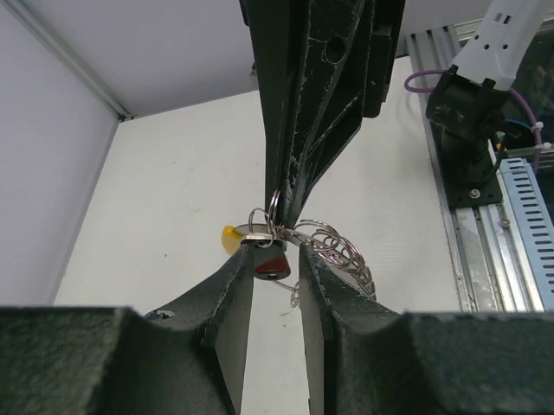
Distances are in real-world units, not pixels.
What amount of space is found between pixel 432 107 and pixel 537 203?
0.647ft

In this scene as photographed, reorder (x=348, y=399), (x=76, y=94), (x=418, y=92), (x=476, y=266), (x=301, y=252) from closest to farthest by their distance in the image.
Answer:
(x=348, y=399) < (x=301, y=252) < (x=476, y=266) < (x=418, y=92) < (x=76, y=94)

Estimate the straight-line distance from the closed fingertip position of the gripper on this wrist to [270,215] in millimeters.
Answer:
18

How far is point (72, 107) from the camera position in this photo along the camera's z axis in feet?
2.527

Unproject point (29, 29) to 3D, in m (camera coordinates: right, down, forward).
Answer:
(-0.512, -0.375, 0.695)

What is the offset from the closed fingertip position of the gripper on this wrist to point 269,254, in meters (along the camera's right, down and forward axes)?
(-0.004, 0.003, 0.012)

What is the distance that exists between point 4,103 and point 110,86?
9.98 inches

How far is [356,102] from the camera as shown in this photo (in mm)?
178

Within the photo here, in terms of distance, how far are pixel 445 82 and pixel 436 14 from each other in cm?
34.2

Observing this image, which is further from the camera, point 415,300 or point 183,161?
point 183,161

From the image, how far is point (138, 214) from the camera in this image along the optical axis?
0.686 metres

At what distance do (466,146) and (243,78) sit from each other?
0.521 meters

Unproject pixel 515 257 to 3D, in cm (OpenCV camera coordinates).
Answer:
(30.8, 6.0, 43.4)

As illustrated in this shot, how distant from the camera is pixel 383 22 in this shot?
15.4 centimetres

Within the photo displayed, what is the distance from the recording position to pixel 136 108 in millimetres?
899

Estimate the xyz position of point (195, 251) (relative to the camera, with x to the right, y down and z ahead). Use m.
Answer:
(-0.144, 0.071, 0.597)

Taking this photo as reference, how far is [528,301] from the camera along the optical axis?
15.98 inches

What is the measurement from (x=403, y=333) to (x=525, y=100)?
0.666 m

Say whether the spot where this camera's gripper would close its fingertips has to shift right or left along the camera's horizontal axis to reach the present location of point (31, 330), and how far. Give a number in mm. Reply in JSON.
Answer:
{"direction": "left", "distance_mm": 24}

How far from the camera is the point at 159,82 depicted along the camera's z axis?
82.1 centimetres

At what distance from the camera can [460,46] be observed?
62.5 cm

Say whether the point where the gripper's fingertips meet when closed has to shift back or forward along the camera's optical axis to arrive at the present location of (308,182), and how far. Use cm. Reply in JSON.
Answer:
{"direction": "forward", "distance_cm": 2.2}

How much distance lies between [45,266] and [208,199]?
0.356 m

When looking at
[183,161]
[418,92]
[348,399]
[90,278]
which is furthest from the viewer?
[183,161]

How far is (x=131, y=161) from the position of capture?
774 mm

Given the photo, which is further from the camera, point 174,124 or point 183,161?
point 174,124
